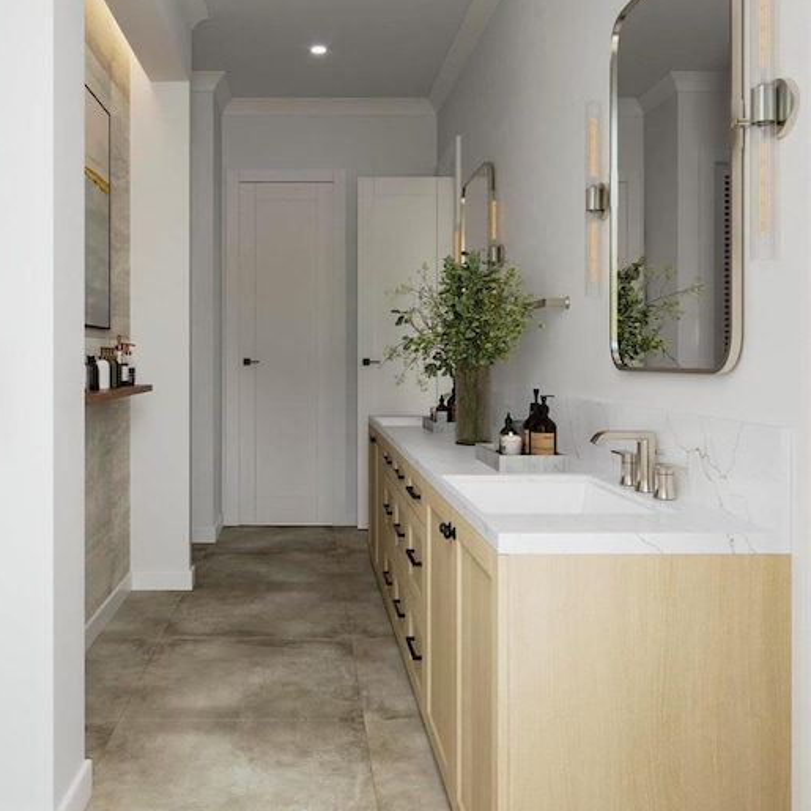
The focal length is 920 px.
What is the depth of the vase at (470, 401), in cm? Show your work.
Edge pixels: (472, 367), (472, 445)
Real size ≈ 30.1 cm
Size in pixels = 445 − 367 = 78 px
Depth = focal length × real size / size in pixels = 920 × 30.1 / 78 = 355.0 cm
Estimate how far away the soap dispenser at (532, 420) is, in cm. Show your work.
Edge pixels: (536, 388), (523, 453)
Real size ≈ 21.4 cm
Size in pixels = √((536 − 523)² + (453 − 388)²) = 66 px
Depth = focal length × real size / size in pixels = 920 × 21.4 / 66 = 298.3 cm
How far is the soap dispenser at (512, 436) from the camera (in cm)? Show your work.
Edge pixels: (510, 412), (508, 455)
Real size ≈ 13.4 cm
Size in pixels = √((510 − 508)² + (455 − 412)²) = 43 px
Depth = focal length × real size / size in pixels = 920 × 13.4 / 43 = 286.7 cm
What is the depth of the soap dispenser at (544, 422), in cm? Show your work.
Edge pixels: (543, 395), (543, 455)
Real size ≈ 18.8 cm
Size in pixels = 455 − 395 = 60 px
Depth = focal length × real size / size in pixels = 920 × 18.8 / 60 = 288.3 cm
